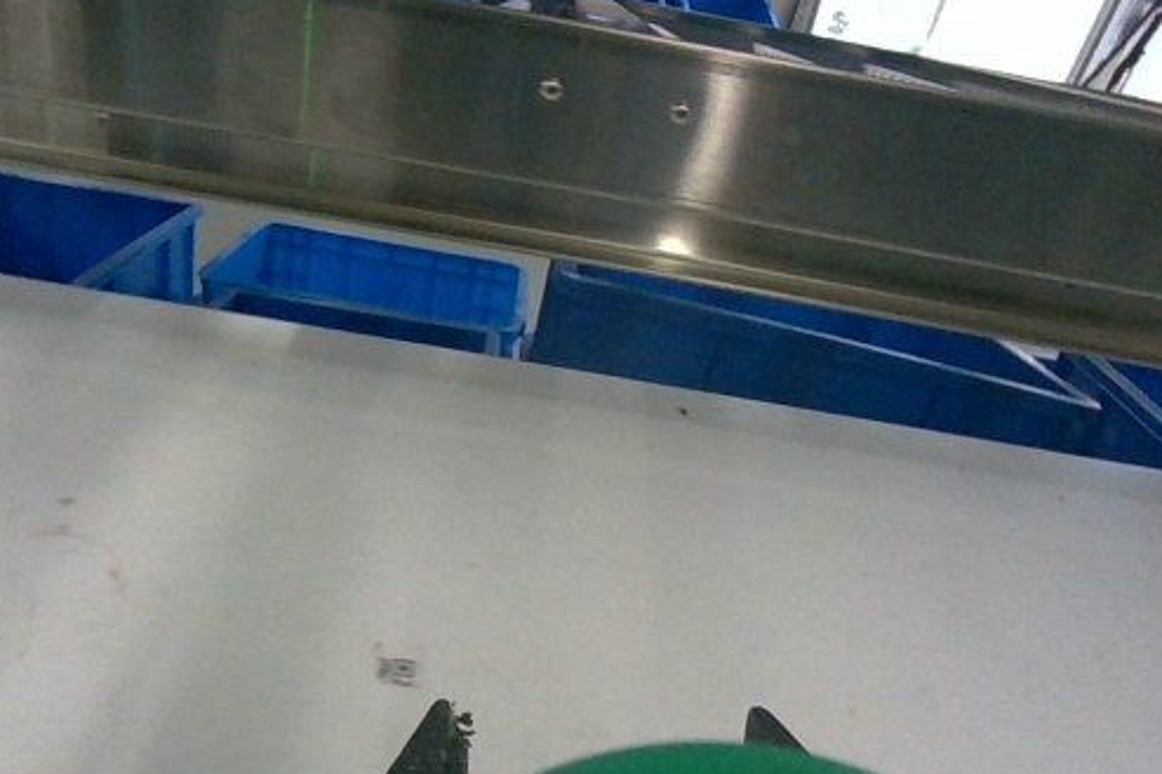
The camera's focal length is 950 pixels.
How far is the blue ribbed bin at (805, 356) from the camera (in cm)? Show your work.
Physical size: about 47.3 cm
Edge pixels: (542, 310), (1098, 407)
Apparent size = sqrt((1098 - 542)^2 + (407 - 310)^2) = 564 px
Distance from the camera = focal length * physical size / apparent size = 950 * 47.3 / 564 = 79.7 cm
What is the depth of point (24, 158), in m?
0.414
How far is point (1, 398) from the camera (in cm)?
41.9
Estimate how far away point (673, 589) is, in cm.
39.4
